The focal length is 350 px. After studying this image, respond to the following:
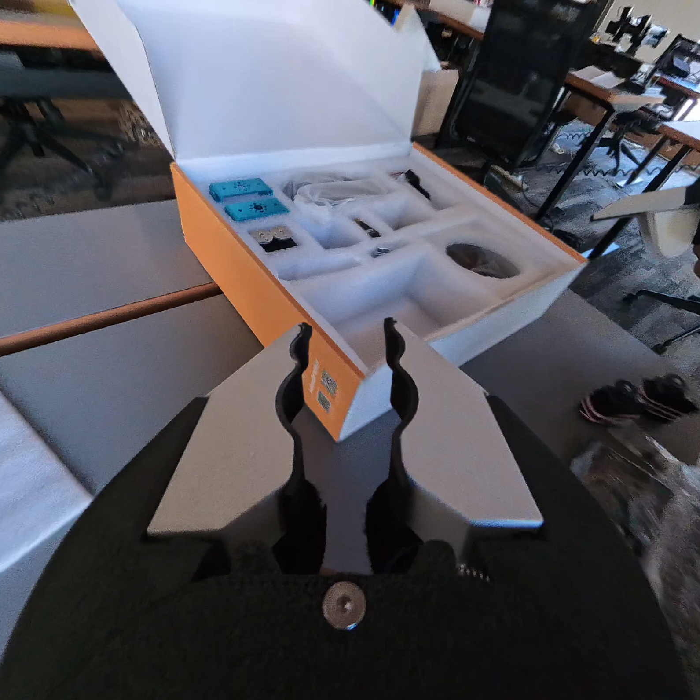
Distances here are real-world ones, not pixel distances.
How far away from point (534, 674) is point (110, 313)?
1.208 feet

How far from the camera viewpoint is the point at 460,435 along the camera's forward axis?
0.268 ft

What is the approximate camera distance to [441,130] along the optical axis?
281.4 centimetres

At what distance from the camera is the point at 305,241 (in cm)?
33.1

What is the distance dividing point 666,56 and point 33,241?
482.9 centimetres

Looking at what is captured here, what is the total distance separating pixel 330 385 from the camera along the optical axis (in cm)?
24.6

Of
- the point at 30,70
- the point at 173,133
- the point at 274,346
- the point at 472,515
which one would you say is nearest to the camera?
the point at 472,515

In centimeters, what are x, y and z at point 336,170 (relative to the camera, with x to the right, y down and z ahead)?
(-1.5, -21.6, 43.2)

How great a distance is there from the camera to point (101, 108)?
2.08 m

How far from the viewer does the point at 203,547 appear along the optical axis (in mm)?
60

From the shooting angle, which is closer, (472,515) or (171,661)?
(171,661)

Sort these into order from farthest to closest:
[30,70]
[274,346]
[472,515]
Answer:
[30,70]
[274,346]
[472,515]

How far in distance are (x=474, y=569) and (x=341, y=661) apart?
0.103 feet

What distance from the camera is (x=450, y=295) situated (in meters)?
0.35

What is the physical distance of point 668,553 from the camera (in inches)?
9.06

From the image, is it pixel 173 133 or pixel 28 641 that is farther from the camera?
pixel 173 133

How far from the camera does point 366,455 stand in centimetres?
28.0

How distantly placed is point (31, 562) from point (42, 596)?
0.685 feet

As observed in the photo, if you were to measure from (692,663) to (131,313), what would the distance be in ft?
1.55

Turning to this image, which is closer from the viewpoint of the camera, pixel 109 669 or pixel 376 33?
pixel 109 669

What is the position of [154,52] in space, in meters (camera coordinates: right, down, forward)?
(-0.208, -0.316, 0.387)

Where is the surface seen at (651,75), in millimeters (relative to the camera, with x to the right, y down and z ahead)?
(1656, -1502, 1972)

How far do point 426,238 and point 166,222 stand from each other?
11.58 inches
